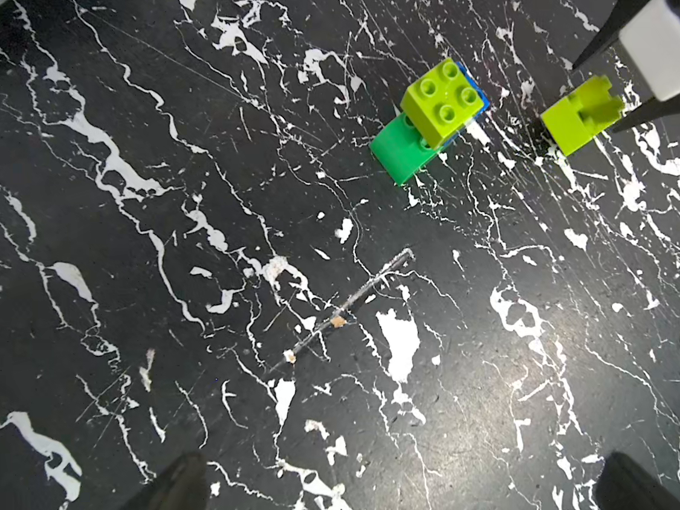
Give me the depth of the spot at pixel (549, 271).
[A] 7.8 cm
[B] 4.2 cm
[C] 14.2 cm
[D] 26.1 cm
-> D
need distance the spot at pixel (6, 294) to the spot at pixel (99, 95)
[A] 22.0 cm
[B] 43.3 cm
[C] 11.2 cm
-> C
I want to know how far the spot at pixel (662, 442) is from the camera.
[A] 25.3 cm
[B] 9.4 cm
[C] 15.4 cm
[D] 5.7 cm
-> A
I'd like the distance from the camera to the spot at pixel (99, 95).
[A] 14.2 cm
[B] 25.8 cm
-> B
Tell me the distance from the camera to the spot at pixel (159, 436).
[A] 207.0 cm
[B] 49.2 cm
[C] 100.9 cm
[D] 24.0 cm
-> D
